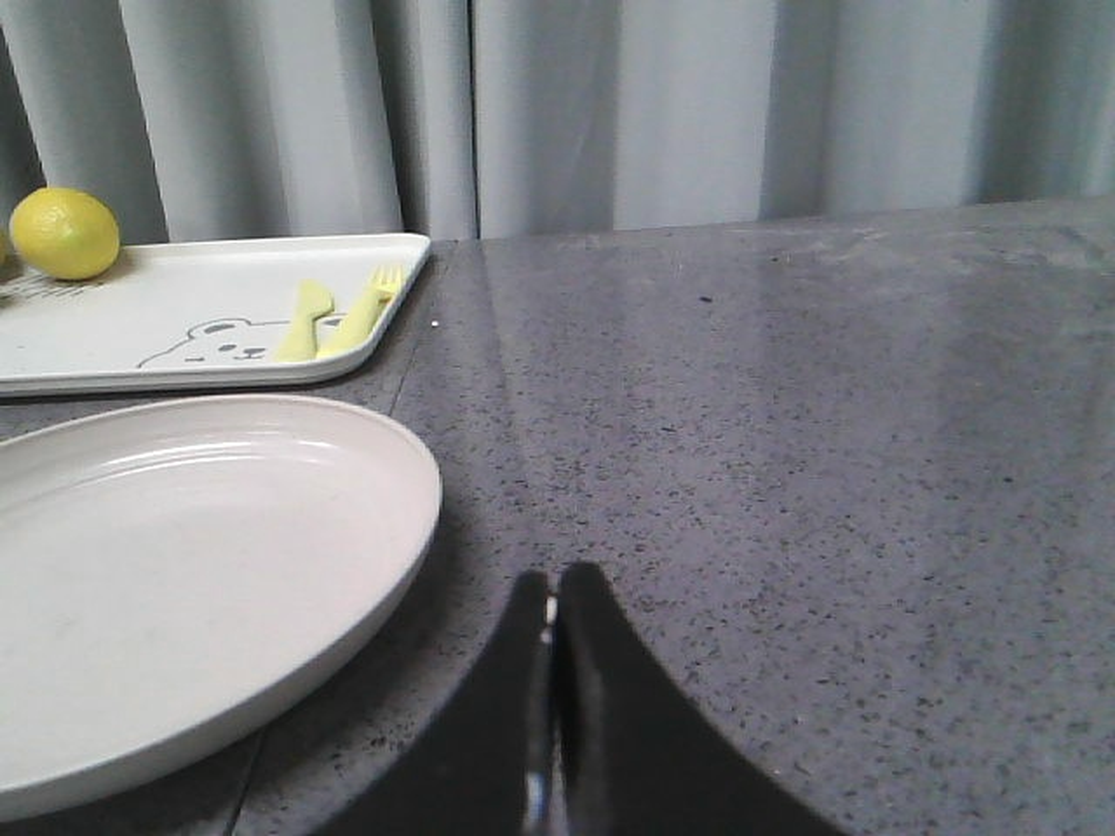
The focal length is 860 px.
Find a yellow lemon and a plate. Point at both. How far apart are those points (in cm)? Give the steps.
Yellow lemon: at (63, 230), depth ≈ 58.7 cm
Plate: at (206, 549), depth ≈ 29.9 cm
Offset across the image ≈ 26.9 cm
Depth offset = 58.7 - 29.9 = 28.8 cm
Distance = √(offset across the image² + depth offset²) = √(26.9² + 28.8²) = 39.4 cm
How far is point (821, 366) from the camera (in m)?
0.415
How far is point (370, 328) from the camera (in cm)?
47.4
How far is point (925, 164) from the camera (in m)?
0.697
